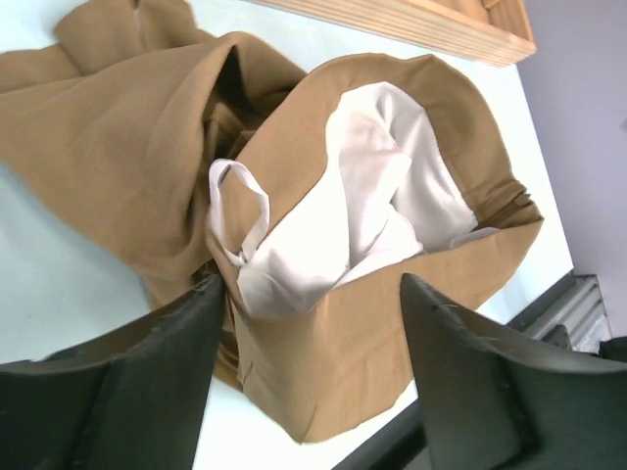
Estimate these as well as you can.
Let me know the depth of the spot at (548, 24). Report lengths in m. 0.676 m.
How far does the spot at (53, 338) lie from the point of view of this shot in m? Roughly 0.200 m from the viewpoint.
Where along the depth axis is the spot at (492, 87), counting from the camera in m? Roughly 0.587 m.
